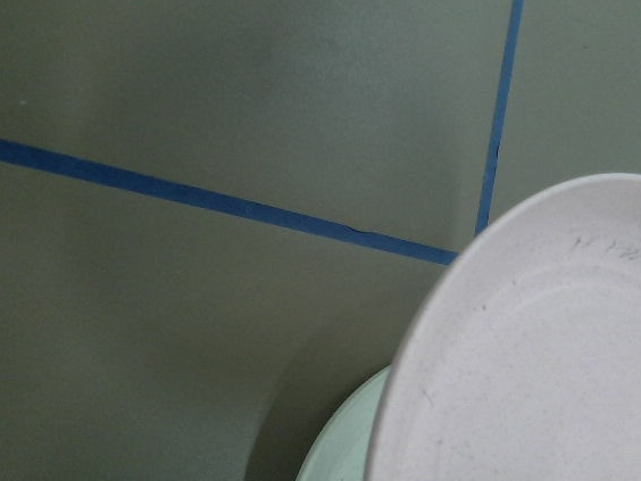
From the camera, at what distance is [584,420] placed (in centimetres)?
20.3

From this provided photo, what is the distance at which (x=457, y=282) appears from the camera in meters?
0.175

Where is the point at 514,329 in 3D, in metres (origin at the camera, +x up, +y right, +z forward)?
(-0.034, 0.073, 0.199)

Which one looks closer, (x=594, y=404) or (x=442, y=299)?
(x=442, y=299)

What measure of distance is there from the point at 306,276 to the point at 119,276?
10.2 centimetres

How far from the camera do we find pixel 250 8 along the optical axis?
291 mm

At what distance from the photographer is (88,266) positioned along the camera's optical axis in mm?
262

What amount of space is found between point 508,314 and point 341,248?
0.445 feet

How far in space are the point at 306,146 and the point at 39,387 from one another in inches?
7.33

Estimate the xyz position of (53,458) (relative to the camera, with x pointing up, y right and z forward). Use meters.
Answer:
(-0.107, -0.130, 0.257)

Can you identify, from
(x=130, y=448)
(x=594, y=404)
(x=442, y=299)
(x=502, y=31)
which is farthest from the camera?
(x=502, y=31)

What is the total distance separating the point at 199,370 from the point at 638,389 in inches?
8.20

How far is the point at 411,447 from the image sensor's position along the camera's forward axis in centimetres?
17.9

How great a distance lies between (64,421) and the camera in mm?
259

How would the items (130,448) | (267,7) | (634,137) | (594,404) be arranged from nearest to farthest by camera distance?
(594,404)
(130,448)
(267,7)
(634,137)

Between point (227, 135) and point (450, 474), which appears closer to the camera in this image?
point (450, 474)

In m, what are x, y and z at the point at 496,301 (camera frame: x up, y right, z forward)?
(-0.023, 0.065, 0.195)

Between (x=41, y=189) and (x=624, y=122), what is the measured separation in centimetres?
41.5

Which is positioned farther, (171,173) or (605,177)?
(171,173)

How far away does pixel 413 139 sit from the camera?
0.338 metres

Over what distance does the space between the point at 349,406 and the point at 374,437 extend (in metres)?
0.148

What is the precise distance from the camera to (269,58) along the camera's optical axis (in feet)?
0.974

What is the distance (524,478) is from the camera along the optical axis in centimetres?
19.1
